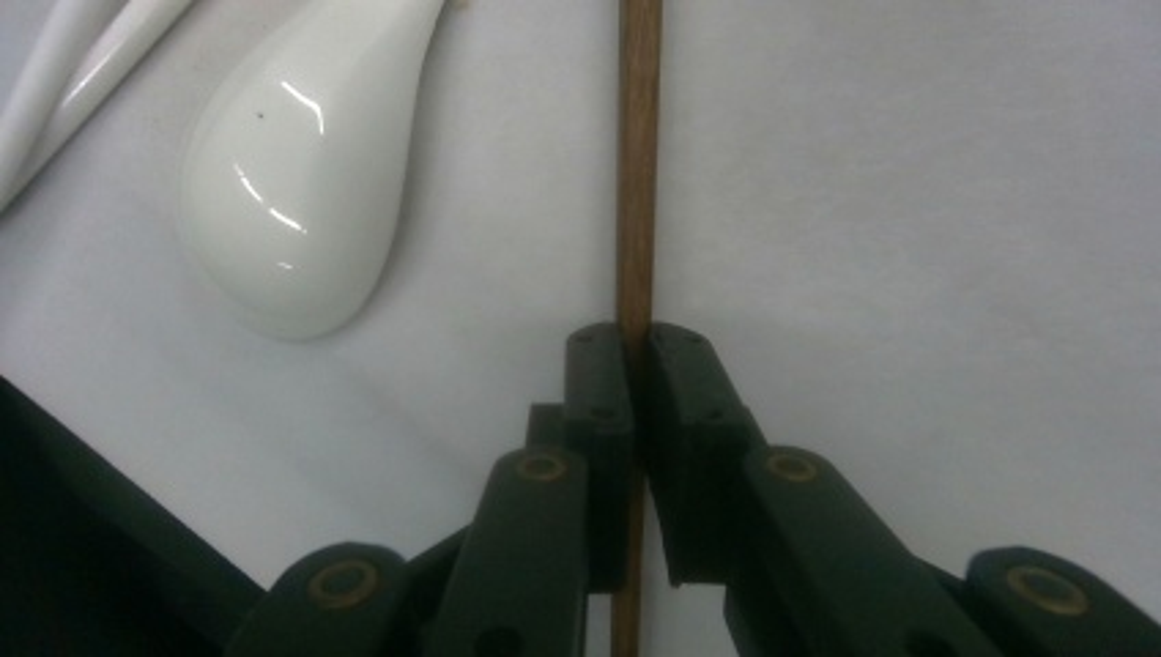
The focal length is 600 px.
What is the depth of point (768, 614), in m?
0.061
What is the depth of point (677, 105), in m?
0.105
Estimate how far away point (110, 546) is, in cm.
14.2
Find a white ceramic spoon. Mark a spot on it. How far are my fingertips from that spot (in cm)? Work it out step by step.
Where the fingertips would meet: at (626, 374), depth ≈ 11.2 cm
White ceramic spoon: at (297, 160), depth ≈ 11.4 cm
Forward = object depth − fingertip depth = 11.4 − 11.2 = 0.2 cm
Right of the fingertips ≈ -6.3 cm
Down from the fingertips ≈ -4.1 cm
Total distance = √(forward² + right² + down²) = √(0.2² + (-6.3)² + (-4.1)²) = 7.5 cm
